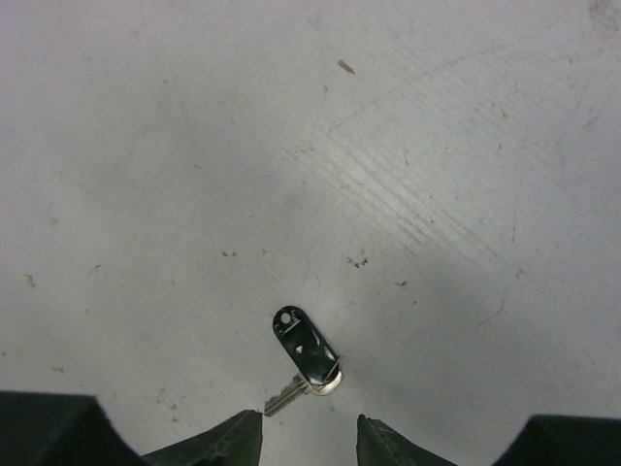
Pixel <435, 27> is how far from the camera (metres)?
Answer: 0.191
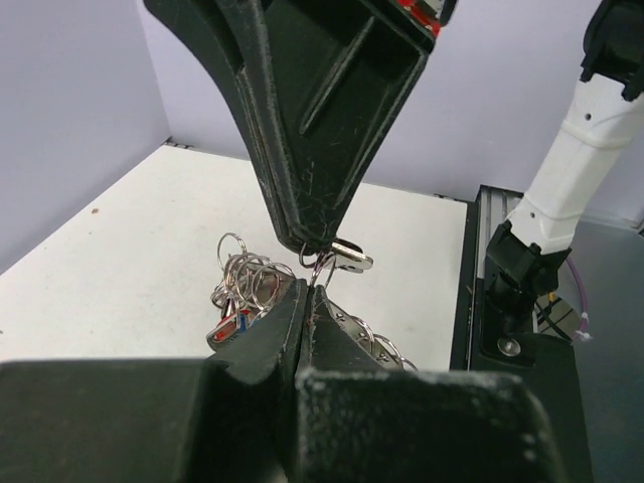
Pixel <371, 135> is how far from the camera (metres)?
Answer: 0.129
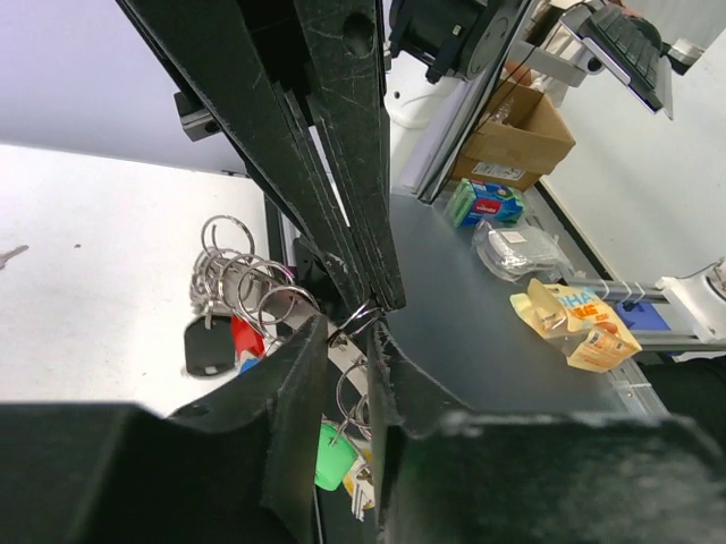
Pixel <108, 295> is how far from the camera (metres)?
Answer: 0.522
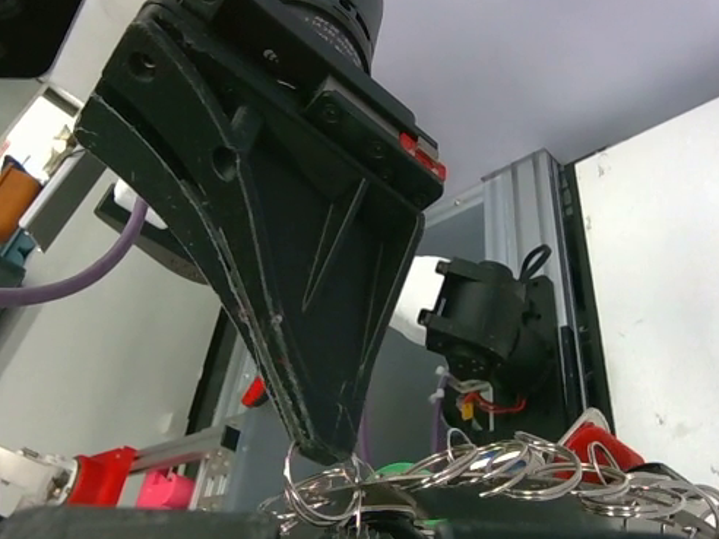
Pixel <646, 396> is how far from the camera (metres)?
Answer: 0.452
